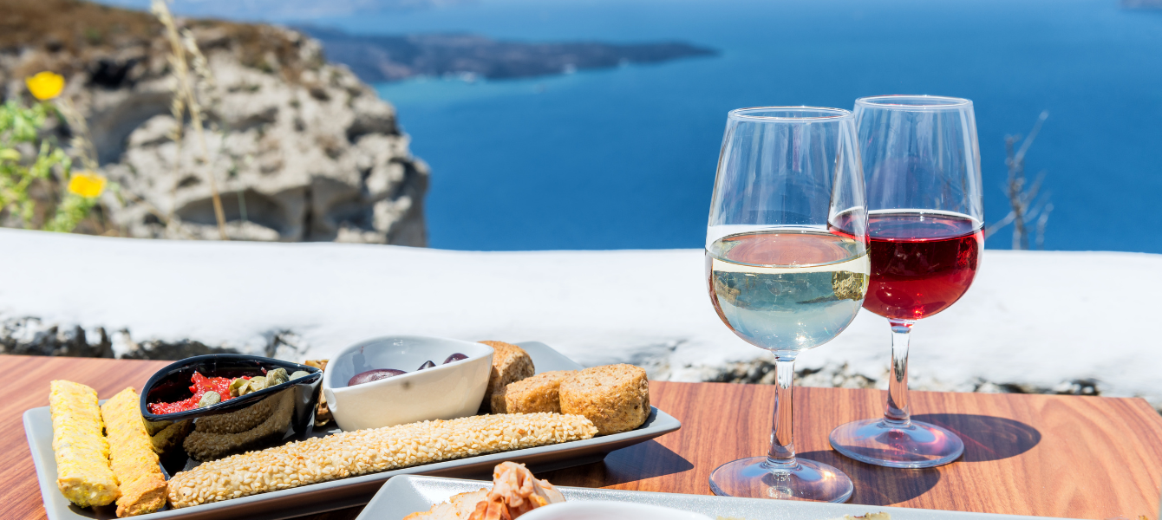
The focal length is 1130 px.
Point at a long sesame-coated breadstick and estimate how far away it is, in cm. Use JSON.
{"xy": [371, 451], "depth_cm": 49.5}
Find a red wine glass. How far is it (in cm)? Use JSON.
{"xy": [915, 252], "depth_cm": 51.3}
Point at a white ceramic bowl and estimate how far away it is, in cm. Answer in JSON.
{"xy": [407, 386], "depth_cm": 52.9}
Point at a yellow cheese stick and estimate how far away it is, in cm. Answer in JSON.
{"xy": [81, 445], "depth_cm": 49.5}
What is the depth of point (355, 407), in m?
0.528
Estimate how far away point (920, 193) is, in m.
0.521
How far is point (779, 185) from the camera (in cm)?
46.7
